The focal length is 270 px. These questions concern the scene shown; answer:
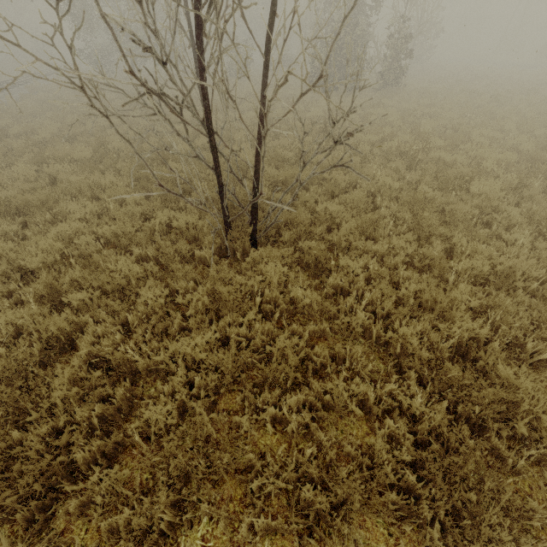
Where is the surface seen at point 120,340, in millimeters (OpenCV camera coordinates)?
(-2047, 895, 3648)

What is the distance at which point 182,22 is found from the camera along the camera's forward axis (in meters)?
30.1

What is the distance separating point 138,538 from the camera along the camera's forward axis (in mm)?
2396

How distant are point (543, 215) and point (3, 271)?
975 cm

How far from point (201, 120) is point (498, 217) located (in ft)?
20.2

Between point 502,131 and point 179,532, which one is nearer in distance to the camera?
point 179,532

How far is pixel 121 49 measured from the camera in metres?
3.16

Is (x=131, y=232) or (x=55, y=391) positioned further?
(x=131, y=232)

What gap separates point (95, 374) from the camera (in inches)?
125

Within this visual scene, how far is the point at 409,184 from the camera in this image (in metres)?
7.51

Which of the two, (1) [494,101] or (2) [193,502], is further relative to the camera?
(1) [494,101]

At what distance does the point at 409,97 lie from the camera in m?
16.7

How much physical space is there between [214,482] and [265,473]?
1.84 ft

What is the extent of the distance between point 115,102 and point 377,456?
61.4ft

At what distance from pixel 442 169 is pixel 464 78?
72.5ft

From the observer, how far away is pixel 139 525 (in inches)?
88.0

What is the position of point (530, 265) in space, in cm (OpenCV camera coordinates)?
(423, -13, 450)

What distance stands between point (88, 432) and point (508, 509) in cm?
406

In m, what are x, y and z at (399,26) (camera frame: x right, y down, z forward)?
(7.18, -14.09, 15.57)

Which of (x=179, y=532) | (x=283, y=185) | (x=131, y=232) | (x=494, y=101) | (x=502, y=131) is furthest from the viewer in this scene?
(x=494, y=101)

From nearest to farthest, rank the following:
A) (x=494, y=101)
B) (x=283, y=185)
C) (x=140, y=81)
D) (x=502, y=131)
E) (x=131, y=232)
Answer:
(x=140, y=81) → (x=131, y=232) → (x=283, y=185) → (x=502, y=131) → (x=494, y=101)

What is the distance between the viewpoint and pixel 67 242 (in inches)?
218
